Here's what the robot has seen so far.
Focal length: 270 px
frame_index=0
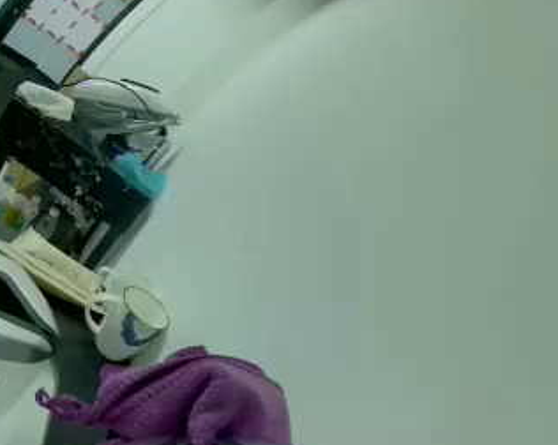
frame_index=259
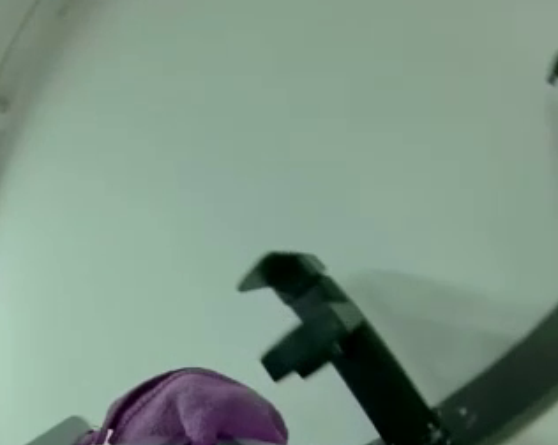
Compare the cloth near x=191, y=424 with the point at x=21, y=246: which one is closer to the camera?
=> the cloth near x=191, y=424
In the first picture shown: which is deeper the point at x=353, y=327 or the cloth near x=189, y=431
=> the point at x=353, y=327
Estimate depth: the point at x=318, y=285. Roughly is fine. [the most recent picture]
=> 0.22 m
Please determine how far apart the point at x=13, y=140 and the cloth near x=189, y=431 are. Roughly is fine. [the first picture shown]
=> 0.92 m
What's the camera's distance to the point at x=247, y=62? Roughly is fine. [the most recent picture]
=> 0.41 m
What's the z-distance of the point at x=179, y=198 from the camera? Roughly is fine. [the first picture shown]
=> 0.71 m
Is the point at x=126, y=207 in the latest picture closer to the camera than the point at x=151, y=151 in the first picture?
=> yes
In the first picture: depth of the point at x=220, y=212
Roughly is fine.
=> 0.47 m
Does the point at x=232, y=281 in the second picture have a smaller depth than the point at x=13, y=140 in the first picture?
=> yes
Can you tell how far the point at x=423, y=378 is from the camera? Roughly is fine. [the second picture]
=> 0.23 m
